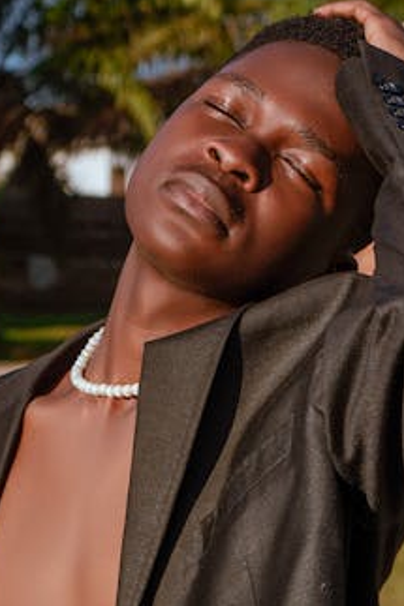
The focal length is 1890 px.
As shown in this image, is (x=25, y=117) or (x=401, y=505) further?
(x=25, y=117)

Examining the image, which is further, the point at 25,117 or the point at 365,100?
the point at 25,117

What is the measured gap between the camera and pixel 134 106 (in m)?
21.3

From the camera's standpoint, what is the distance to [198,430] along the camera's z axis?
1900 mm

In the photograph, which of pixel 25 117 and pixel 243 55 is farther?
pixel 25 117

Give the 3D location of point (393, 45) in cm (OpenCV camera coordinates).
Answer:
(21, -29, 213)

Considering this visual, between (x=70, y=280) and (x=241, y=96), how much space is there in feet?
97.4

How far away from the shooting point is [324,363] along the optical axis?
73.9 inches

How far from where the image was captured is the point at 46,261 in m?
31.8

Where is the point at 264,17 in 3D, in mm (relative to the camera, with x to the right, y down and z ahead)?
(713, -3267, 21810)

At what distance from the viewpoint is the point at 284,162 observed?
2.04 meters

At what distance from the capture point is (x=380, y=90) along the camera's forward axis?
1.98m

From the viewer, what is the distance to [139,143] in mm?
22218

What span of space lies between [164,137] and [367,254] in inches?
575

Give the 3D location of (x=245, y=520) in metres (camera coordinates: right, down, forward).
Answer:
(0.04, 0.21, 1.84)

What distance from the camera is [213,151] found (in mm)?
2025

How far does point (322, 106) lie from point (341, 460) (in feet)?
1.40

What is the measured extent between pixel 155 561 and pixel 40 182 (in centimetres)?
2185

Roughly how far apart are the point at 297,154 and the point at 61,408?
0.41 metres

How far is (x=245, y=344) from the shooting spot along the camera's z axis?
195 cm

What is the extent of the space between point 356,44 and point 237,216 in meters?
0.28
